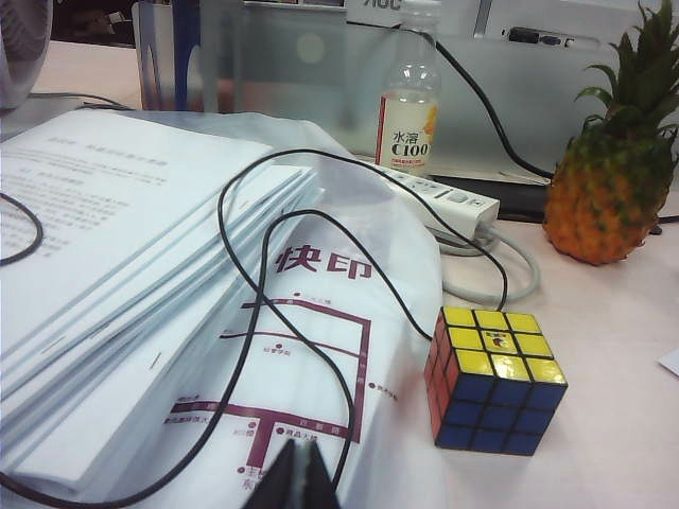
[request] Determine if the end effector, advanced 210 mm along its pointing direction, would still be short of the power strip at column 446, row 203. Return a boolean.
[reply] true
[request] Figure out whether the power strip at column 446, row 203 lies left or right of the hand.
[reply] right
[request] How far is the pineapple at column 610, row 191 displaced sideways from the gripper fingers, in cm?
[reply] right by 23.6
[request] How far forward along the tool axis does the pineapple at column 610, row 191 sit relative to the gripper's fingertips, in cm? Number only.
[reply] 33.8
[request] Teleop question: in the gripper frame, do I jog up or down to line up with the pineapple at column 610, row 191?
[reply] down
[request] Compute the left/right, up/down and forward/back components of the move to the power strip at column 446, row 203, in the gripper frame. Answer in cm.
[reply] right by 9.8, then down by 9.8, then forward by 35.9
